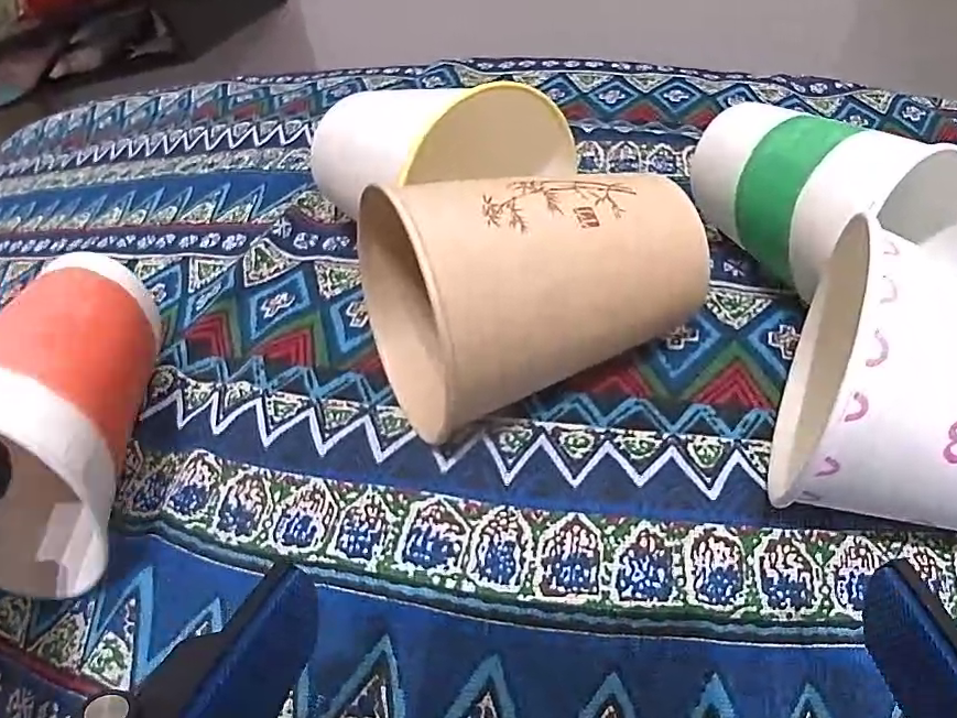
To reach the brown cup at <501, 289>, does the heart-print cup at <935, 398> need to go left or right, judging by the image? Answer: left
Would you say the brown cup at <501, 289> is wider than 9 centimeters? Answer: nope
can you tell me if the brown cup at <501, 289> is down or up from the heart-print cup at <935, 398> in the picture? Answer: up
